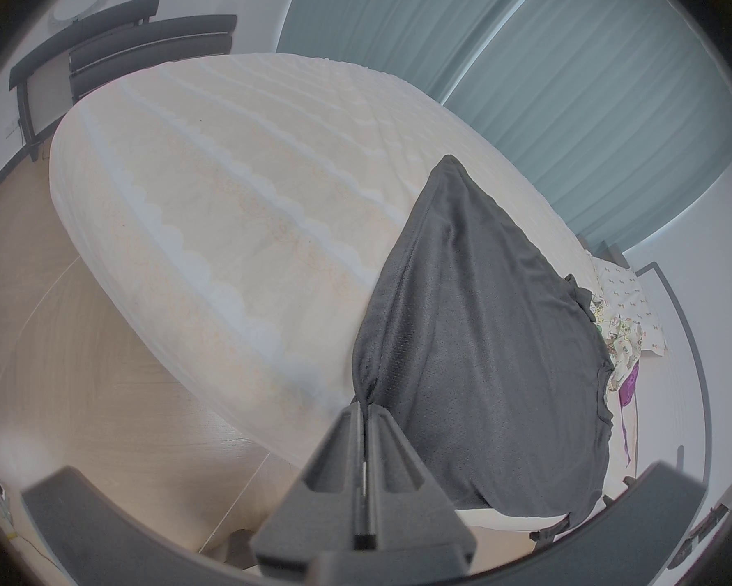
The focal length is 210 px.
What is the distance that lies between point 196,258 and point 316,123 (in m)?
0.231

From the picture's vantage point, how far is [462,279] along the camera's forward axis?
7.21 inches

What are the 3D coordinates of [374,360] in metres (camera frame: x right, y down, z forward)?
(0.005, 0.038, 0.115)

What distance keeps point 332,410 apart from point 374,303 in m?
0.068

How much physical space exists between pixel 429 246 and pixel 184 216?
0.185 m

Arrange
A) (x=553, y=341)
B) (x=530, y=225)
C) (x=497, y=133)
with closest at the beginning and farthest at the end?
(x=553, y=341) → (x=530, y=225) → (x=497, y=133)

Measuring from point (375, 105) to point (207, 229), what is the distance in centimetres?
44.4

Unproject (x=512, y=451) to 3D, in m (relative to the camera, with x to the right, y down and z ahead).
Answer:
(0.121, 0.129, 0.127)

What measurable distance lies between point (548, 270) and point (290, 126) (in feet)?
1.416

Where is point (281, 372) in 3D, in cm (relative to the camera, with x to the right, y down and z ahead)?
(-4.4, 4.1, 10.1)

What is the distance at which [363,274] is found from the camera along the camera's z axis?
146mm

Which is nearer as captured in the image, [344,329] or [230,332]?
[230,332]

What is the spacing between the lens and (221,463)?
13.35 inches

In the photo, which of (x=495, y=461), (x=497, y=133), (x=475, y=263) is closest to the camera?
(x=495, y=461)

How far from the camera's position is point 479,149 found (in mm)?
610

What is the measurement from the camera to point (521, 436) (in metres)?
0.138

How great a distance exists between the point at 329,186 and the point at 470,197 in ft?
0.658

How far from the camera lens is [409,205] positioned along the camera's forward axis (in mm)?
209

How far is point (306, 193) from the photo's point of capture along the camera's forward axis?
0.519 ft

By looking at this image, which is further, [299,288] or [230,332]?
[299,288]

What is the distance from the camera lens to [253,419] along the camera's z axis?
9.4 cm

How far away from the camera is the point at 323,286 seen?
12.9 cm
